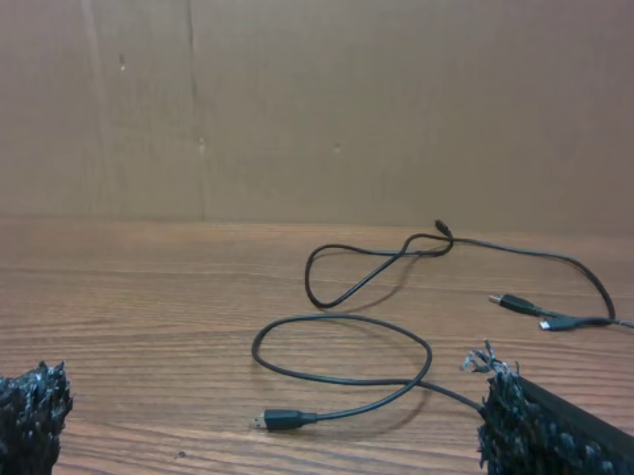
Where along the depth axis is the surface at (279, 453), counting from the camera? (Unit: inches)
I'd say 11.4 inches.
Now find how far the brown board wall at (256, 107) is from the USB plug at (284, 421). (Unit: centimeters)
41.6 centimeters
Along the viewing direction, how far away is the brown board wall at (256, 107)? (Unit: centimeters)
Somewhere near 57.6 centimeters.
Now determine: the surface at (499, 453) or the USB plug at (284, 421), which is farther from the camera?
The USB plug at (284, 421) is the more distant one.
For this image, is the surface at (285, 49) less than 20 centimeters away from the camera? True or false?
False.
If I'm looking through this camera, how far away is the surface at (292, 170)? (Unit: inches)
24.0 inches, roughly.
